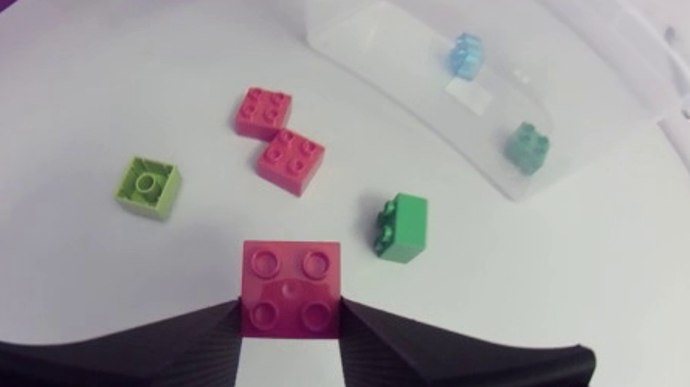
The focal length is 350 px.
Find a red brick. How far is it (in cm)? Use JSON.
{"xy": [292, 285], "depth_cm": 10.4}
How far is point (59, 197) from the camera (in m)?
0.217
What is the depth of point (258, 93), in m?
0.235
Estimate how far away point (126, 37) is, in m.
0.287
